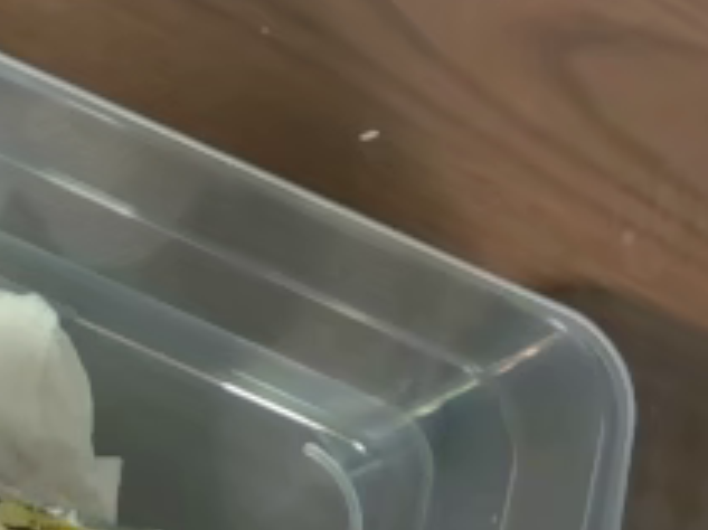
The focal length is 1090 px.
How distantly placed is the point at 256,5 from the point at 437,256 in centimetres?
17.5

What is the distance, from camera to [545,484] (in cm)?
24.4

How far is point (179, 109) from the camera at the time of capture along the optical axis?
1.145 ft

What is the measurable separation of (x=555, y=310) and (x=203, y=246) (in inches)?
3.12

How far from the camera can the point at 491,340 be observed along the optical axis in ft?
0.83

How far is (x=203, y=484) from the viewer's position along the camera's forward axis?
0.988 feet

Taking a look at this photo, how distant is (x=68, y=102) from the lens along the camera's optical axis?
0.22m

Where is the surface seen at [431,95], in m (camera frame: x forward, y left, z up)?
(0.385, -0.025, 0.059)

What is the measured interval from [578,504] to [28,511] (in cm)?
12.0

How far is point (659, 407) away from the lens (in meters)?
0.37

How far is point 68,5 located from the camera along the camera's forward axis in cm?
35.1

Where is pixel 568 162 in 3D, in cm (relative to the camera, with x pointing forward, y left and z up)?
(39.4, -7.2, 3.6)

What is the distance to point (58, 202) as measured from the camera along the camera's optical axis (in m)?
0.26

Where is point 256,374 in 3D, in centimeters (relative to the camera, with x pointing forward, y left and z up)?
(31.1, 2.9, -3.1)

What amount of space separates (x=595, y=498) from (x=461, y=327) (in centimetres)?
4.6

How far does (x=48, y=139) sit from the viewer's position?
0.763 ft
